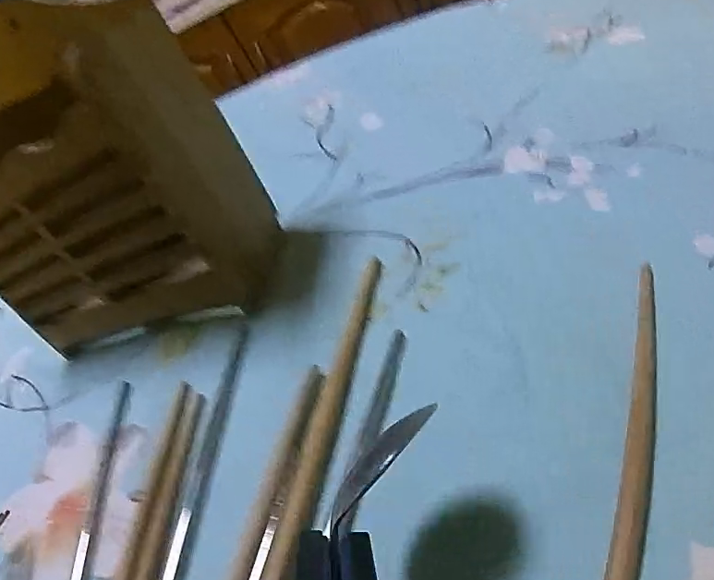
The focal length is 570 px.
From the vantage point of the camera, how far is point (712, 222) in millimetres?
179

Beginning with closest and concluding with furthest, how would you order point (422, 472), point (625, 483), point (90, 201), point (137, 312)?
point (625, 483), point (422, 472), point (90, 201), point (137, 312)

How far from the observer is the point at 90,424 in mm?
242

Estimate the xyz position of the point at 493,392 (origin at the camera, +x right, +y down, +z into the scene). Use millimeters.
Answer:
(41, 30, 166)

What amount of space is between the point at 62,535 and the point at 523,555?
182 millimetres

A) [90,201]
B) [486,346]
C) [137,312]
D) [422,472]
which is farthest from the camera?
[137,312]

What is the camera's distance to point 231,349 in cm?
23.5

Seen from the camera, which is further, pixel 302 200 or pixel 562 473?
pixel 302 200

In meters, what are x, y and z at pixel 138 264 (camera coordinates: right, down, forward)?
(-0.097, -0.014, 0.242)

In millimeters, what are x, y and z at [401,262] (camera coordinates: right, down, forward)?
(18, -11, 230)

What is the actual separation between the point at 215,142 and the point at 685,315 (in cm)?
20.0

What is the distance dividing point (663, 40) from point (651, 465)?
0.291 meters

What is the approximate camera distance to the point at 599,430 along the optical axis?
0.467 ft

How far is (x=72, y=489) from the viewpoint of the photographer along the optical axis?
0.215 m

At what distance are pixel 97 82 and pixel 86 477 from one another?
0.163 meters

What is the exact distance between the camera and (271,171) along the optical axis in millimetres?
351

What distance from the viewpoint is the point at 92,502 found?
0.203 metres

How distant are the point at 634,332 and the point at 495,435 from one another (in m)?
0.055

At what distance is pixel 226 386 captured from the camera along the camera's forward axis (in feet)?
0.721

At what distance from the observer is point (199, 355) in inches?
9.56

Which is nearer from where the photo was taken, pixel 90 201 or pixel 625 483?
pixel 625 483

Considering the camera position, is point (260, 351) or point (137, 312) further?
point (137, 312)

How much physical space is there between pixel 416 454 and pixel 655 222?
123mm
